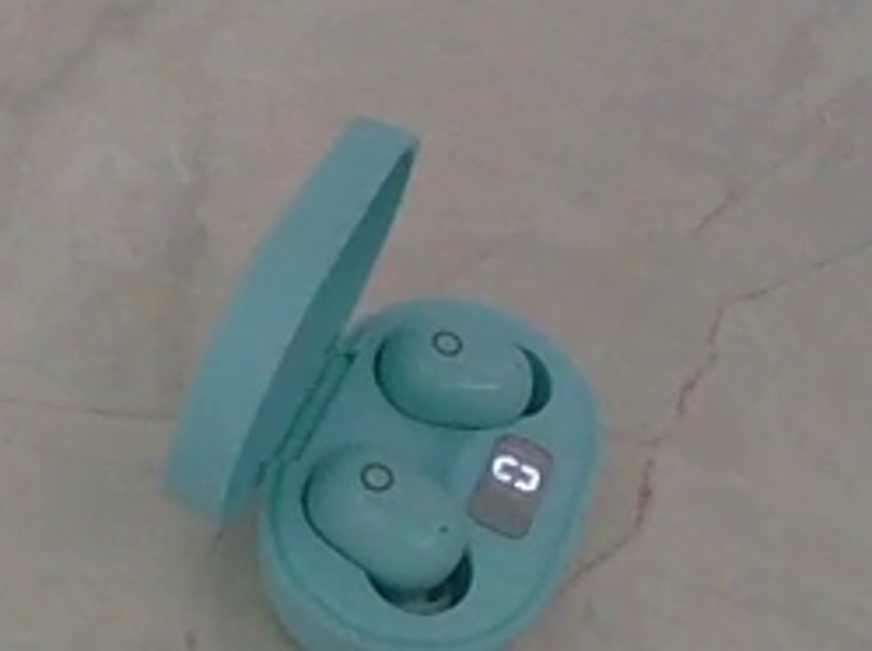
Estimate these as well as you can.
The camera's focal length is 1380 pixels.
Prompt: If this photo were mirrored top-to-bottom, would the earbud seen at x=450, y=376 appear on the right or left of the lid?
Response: right

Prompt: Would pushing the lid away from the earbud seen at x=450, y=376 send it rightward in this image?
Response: no

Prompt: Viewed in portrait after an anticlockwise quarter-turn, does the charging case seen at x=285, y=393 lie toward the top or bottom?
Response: bottom

